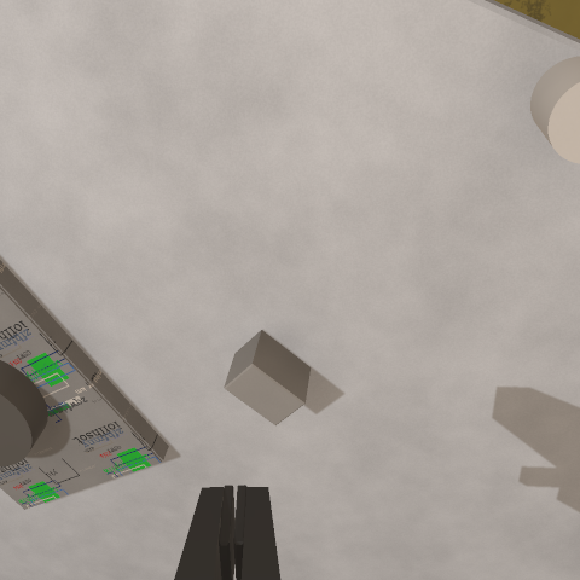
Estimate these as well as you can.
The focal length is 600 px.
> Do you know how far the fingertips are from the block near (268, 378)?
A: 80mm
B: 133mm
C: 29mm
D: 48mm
B
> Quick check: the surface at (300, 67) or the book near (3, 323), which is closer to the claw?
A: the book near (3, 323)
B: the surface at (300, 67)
B
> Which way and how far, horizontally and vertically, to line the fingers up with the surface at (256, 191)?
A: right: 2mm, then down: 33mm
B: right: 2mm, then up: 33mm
B
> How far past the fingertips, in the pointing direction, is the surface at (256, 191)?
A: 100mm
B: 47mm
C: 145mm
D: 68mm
C
